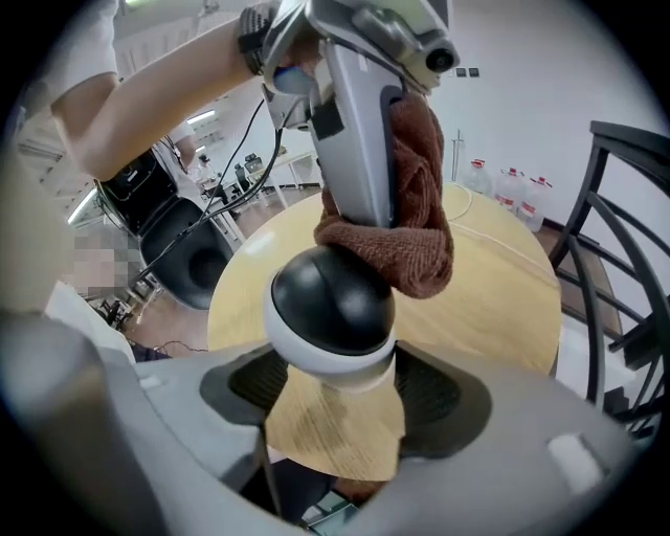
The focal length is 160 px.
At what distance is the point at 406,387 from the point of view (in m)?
0.071

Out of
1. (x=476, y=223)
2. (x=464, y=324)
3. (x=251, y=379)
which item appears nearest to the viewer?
(x=251, y=379)

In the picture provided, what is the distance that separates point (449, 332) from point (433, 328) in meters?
0.018

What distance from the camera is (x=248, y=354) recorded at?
0.060 metres

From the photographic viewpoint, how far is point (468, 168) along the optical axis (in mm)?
1116

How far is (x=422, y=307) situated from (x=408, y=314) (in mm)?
19

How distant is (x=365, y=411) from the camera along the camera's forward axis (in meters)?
0.115

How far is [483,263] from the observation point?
0.597 ft

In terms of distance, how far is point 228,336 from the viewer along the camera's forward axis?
0.209 metres

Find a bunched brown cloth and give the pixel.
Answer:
(419,215)

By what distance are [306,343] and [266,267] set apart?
28.0 centimetres

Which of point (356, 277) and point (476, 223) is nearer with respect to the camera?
point (356, 277)

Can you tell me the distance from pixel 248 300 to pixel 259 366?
0.227 meters

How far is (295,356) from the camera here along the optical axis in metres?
0.063

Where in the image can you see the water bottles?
(518, 193)

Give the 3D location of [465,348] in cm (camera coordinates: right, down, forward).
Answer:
(13.1, 8.4, 12.4)

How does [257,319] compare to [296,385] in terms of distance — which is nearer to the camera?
[296,385]

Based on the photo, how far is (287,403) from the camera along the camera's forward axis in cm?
13.4

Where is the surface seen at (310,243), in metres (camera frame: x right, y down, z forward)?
(-0.054, -0.045, 0.323)
